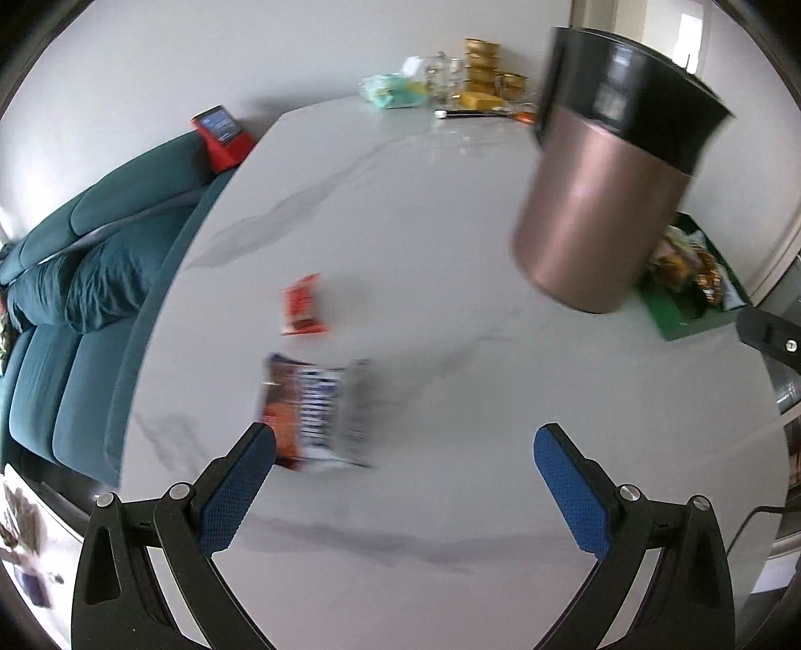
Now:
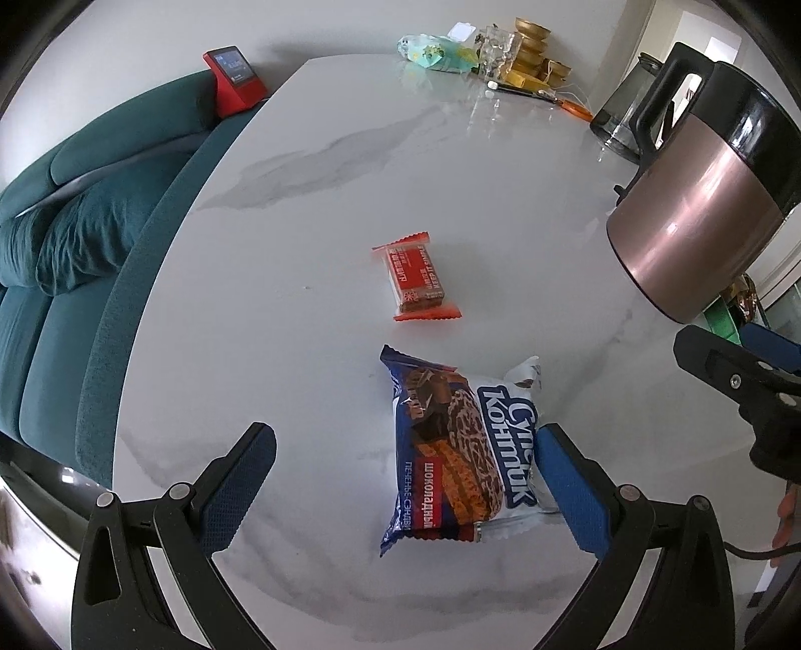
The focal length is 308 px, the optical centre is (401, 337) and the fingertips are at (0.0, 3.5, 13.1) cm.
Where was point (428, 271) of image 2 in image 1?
[306, 301]
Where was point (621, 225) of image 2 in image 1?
[523, 226]
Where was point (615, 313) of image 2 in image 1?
[498, 313]
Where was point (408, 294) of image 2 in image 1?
[292, 318]
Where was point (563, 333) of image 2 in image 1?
[424, 335]
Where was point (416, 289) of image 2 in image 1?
[297, 314]
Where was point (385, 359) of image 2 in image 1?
[271, 362]
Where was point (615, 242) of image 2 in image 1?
[519, 245]
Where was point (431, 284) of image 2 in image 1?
[306, 310]
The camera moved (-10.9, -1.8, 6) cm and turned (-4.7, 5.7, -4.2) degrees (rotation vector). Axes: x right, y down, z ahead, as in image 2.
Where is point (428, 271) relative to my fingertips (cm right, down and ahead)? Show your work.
Match in image 1: (306, 301)
Lens distortion: small
Corrected for the turn = (306, 301) rotated by (4.7, -5.7, 4.2) degrees = (274, 265)
Parallax in x = 274 - 428 = -154 px
Pixels from centre = 274 - 401 = -127 px
Depth = (focal length * move right - pixels from centre * move ahead) / parallax = (308 * (-10.9) - (-127) * 6) / (-154) = (-3357.2 - (-762)) / (-154) = -2595.2 / (-154) = 16.9 cm
Right of the camera = (x - centre x) * depth / focal length = (428 - 401) * 16.9 / 308 = 1.5 cm
Down from the camera = (y - centre y) * depth / focal length = (271 - 337) * 16.9 / 308 = -3.6 cm
From the fingertips = (right, down, depth) - fingertips = (1.5, -3.6, 16.9) - (0.0, 3.5, 13.1) = (1.5, -7.1, 3.8) cm
Between the fingers? no
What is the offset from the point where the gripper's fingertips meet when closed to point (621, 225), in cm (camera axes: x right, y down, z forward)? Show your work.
Match in image 1: (523, 226)
Lens distortion: too large to triangulate
Depth ~ 22.3 cm
Right of the camera ~ 20.9 cm
Down from the camera ~ -10.7 cm
From the fingertips = (right, down, depth) - fingertips = (20.9, -10.7, 22.3) - (0.0, 3.5, 13.1) = (20.9, -14.2, 9.2) cm
Between the fingers? no
